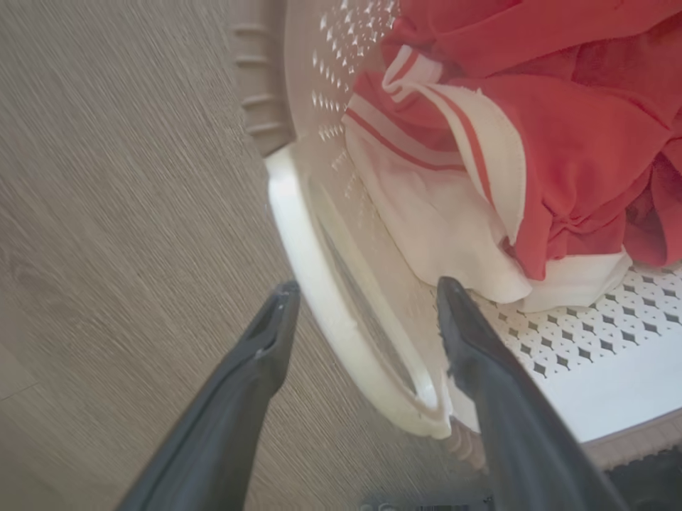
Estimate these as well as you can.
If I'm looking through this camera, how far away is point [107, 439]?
0.375 m
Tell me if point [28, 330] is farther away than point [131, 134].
Yes
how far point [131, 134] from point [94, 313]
0.160 m
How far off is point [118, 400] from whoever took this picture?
0.353 m
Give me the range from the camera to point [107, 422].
0.365 m
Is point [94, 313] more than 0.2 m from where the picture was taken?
Yes
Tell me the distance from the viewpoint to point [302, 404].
0.340 m
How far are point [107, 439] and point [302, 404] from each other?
0.209 m
